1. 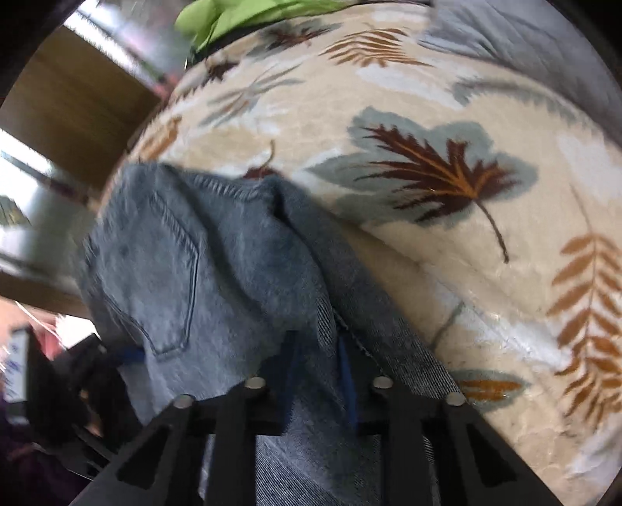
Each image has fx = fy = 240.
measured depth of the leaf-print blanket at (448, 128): 14.2cm.
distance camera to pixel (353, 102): 17.7cm.
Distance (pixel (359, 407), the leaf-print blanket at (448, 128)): 19.6cm.
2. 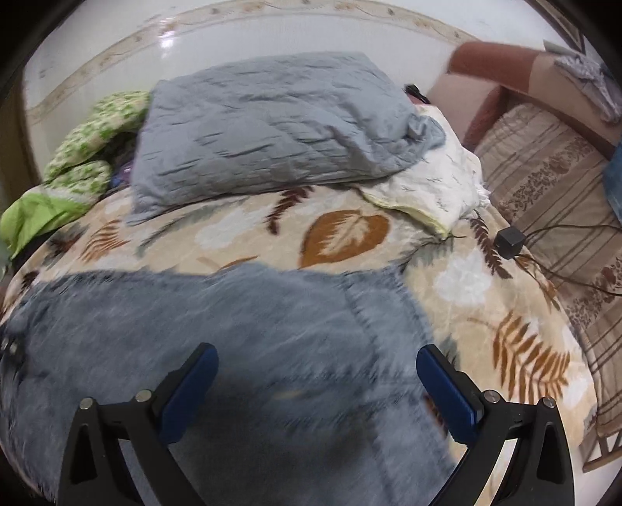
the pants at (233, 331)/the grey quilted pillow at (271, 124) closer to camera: The pants.
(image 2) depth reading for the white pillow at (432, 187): 35.7cm.
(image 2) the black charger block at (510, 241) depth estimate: 30.9cm.
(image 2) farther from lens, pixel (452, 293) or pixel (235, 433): Pixel (452, 293).
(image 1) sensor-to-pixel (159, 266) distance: 16.1cm.
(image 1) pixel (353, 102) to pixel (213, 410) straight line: 24.3cm.
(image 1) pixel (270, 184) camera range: 13.9cm.
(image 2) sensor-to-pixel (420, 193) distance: 36.3cm.
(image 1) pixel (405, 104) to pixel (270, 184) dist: 14.3cm.
